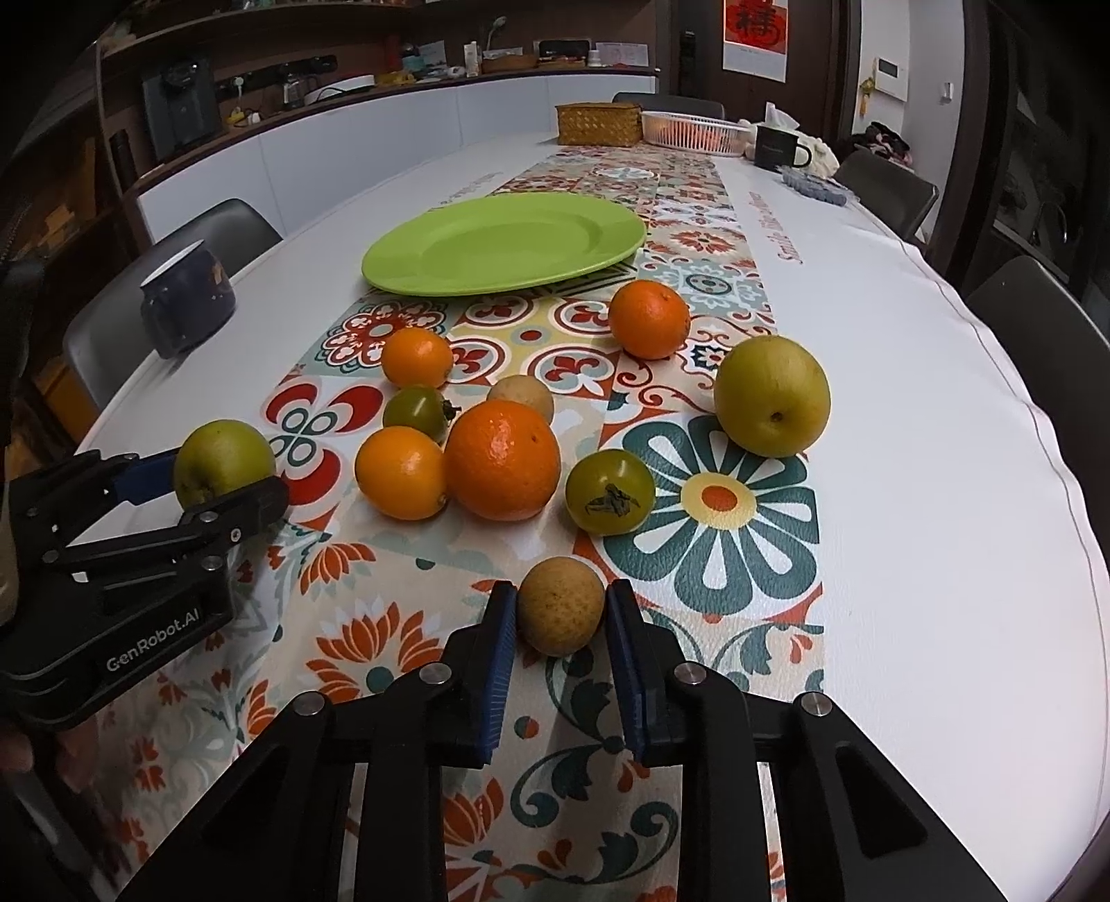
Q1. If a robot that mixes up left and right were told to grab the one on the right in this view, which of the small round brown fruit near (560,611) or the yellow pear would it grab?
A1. The small round brown fruit

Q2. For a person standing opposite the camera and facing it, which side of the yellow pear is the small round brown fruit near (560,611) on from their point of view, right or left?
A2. Right

